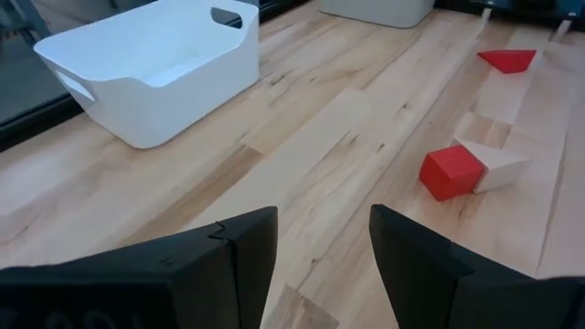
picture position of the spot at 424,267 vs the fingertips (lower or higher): lower
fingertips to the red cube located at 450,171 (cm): 15.3
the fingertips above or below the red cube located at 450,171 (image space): below
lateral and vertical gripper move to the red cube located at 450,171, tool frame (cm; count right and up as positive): [10.5, -2.2]
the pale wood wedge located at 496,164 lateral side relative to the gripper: right
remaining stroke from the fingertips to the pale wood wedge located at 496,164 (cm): 11.3
